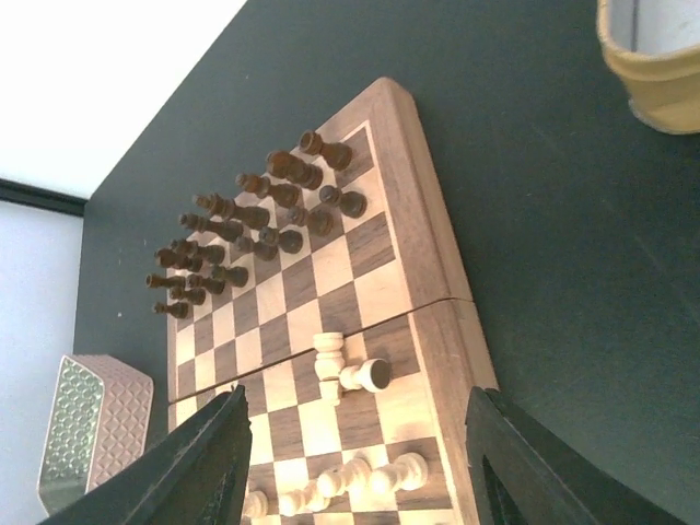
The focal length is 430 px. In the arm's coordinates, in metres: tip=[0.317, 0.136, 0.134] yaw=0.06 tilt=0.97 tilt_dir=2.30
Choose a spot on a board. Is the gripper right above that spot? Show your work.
Board: pixel (385, 263)
Where the gripper would land: (551, 392)
Gap right in the picture ≈ -0.068 m
Gap up in the picture ≈ 0.066 m
Picture right, in the arm's axes = (cos(yaw), sin(yaw)) = (cos(0.06), sin(0.06)) = (0.998, 0.060)
Picture up, in the arm's axes = (-sin(yaw), cos(yaw)) = (-0.060, 0.998)
Move = gap right * picture right + gap up * picture up = -0.068 * (0.998, 0.060) + 0.066 * (-0.060, 0.998) = (-0.072, 0.062) m
Goal = tip + move = (0.317, 0.136) + (-0.072, 0.062) = (0.245, 0.198) m
Distance to move = sqrt((-0.072)^2 + 0.062^2) = 0.095 m
Lined up (within 0.02 m)? 0.095 >= 0.02, so no
